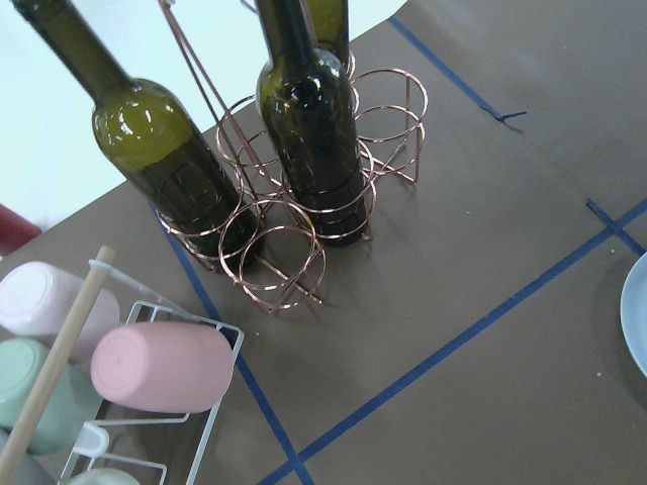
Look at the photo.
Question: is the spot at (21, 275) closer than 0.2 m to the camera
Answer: no

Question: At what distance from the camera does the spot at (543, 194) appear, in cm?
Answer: 52.0 cm

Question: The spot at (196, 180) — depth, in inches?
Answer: 15.8 in

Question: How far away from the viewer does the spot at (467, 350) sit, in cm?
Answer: 46.9 cm

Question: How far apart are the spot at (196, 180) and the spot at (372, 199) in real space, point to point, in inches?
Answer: 8.6 in

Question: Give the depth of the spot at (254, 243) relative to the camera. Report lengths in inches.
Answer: 20.9 in

